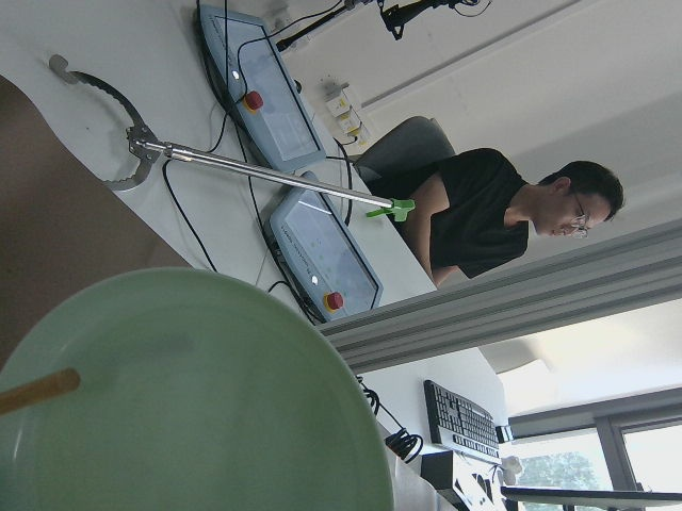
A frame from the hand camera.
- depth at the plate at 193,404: 0.213 metres.
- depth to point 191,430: 0.212 metres.
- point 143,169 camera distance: 0.581 metres.
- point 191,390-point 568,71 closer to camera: Point 191,390.
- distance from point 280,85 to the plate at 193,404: 0.821 metres.
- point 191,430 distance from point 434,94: 2.326 metres.
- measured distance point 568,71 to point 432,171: 1.042 metres.
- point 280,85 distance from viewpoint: 0.935 metres.
